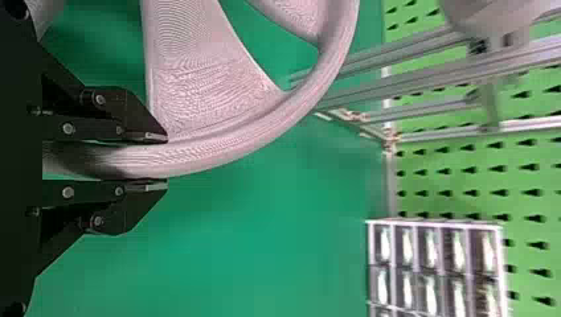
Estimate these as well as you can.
Could you check which is nearer to the camera, the point at [232, 284] or the point at [438, 90]?
1. the point at [232, 284]
2. the point at [438, 90]
Answer:
1. the point at [232, 284]
What's the depth to the point at [121, 35]?
1. 113mm
2. 240mm
Answer:
2. 240mm
Which has more distance from the camera: the point at [417, 153] or the point at [376, 289]?
1. the point at [376, 289]
2. the point at [417, 153]
Answer:
2. the point at [417, 153]
